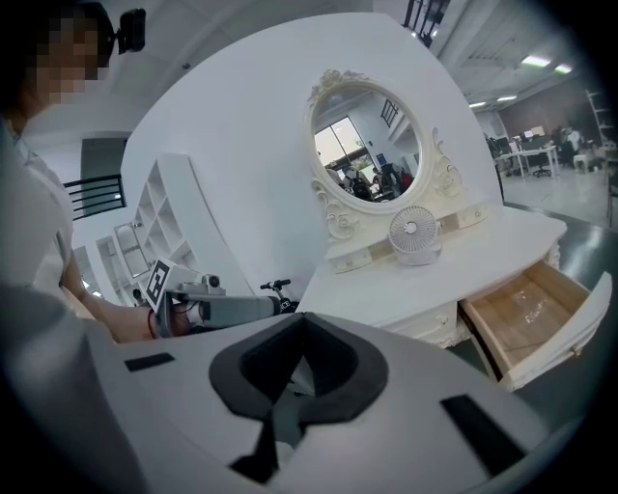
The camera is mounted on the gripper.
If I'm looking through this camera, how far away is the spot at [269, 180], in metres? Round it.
0.73 metres
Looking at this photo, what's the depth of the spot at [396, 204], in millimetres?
555 millimetres
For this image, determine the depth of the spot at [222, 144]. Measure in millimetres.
733 millimetres
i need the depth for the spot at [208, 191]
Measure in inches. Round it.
34 inches
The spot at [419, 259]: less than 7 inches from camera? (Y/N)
N
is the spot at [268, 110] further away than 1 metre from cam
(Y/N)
N
